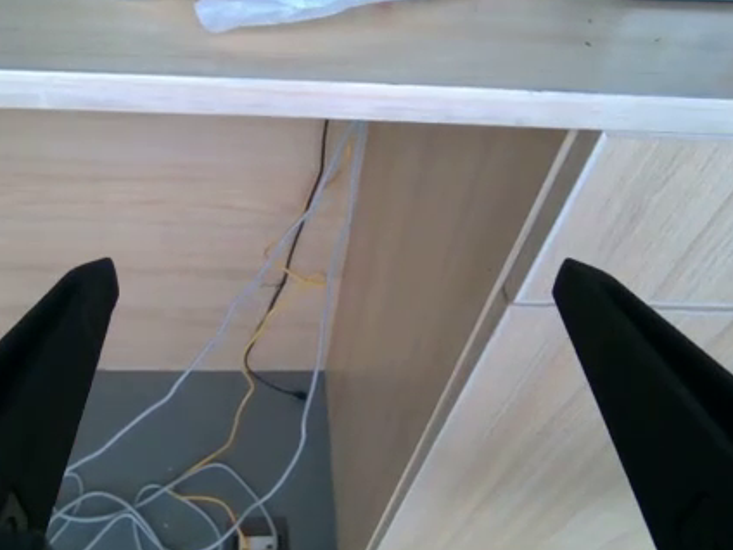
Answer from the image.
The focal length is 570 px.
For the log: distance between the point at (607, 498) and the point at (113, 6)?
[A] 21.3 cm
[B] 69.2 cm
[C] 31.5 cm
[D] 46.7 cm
B

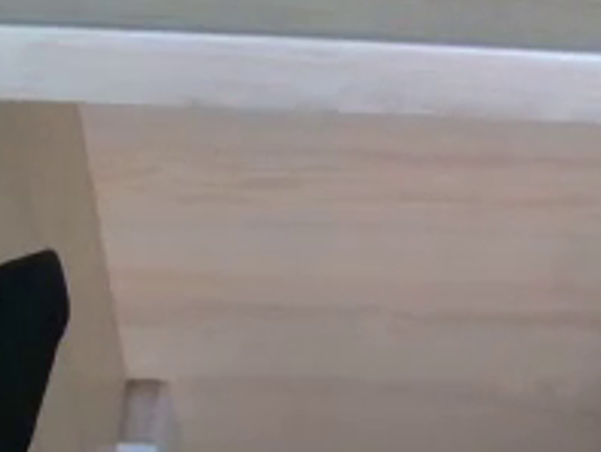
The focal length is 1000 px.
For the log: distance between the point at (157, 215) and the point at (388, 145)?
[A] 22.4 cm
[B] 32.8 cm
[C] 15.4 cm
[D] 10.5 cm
A

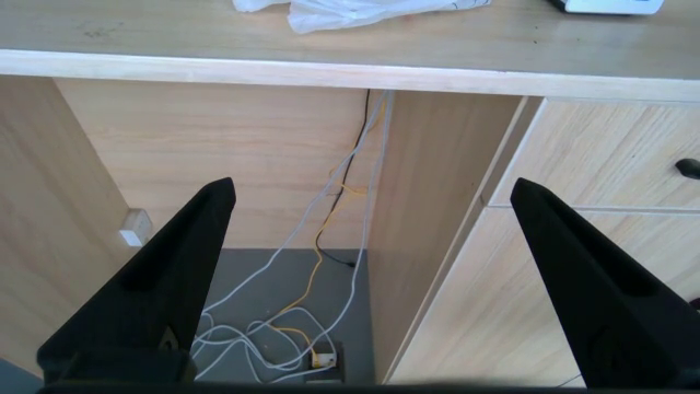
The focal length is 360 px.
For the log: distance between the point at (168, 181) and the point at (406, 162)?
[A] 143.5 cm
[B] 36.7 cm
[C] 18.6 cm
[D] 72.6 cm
D

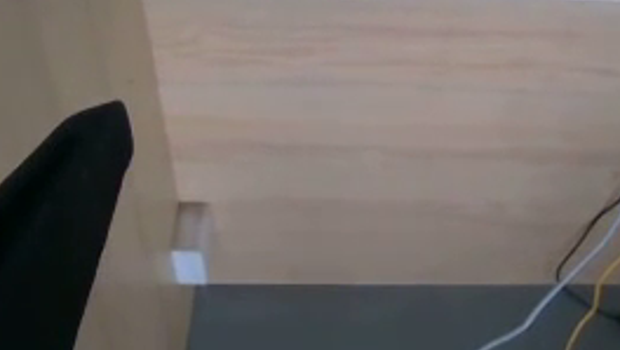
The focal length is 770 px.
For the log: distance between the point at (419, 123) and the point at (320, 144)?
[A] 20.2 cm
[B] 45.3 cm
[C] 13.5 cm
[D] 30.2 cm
C

